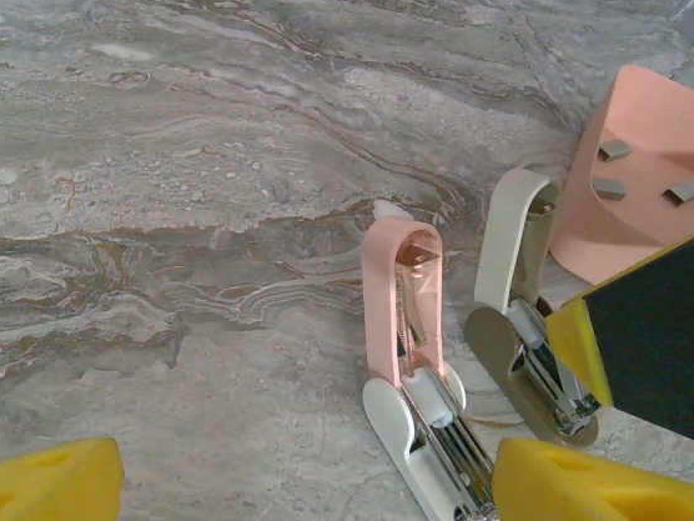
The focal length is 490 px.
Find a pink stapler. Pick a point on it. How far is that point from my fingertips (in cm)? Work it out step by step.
Where the fingertips would meet: at (307, 466), depth ~ 9.3 cm
Pink stapler: at (415, 399), depth ~ 17.0 cm
Forward = object depth - fingertip depth = 17.0 - 9.3 = 7.7 cm
Right of the fingertips ~ 3.8 cm
Down from the fingertips ~ 0.6 cm
Distance = sqrt(forward**2 + right**2 + down**2) = sqrt(7.7**2 + 3.8**2 + 0.6**2) = 8.6 cm
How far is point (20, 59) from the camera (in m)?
0.258
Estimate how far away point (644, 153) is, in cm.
34.3
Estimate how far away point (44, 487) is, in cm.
7.0
